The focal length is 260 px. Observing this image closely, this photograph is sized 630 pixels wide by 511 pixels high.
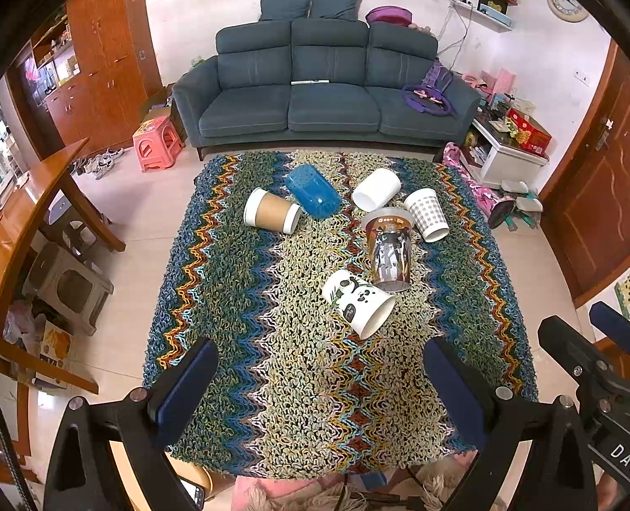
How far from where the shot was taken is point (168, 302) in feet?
1.209

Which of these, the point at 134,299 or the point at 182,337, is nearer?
the point at 182,337

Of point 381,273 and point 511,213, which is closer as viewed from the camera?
point 381,273

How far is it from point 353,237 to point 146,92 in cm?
228.1

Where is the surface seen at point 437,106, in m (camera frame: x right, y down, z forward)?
(0.840, -1.048, 1.414)

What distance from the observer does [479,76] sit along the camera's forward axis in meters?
1.565

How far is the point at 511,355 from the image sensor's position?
1.057ft

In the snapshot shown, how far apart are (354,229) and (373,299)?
0.593ft

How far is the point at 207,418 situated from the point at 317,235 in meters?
0.344

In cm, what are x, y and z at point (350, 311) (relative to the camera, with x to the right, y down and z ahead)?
(4.5, 7.0, 31.6)

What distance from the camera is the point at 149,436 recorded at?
4.7 centimetres

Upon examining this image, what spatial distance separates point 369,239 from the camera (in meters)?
0.391

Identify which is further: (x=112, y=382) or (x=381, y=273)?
(x=112, y=382)

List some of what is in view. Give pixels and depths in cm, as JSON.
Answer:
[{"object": "tall printed cup", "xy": [391, 250], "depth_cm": 35.7}, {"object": "kraft-sleeved cup", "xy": [272, 210], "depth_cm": 41.0}, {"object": "zigzag rug", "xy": [309, 397], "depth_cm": 30.0}, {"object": "panda cup", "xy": [358, 302], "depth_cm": 31.1}]

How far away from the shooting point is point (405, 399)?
0.968 ft

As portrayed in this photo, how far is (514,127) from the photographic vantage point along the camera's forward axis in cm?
122.8

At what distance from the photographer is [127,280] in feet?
3.623

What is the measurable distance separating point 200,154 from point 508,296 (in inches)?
73.41
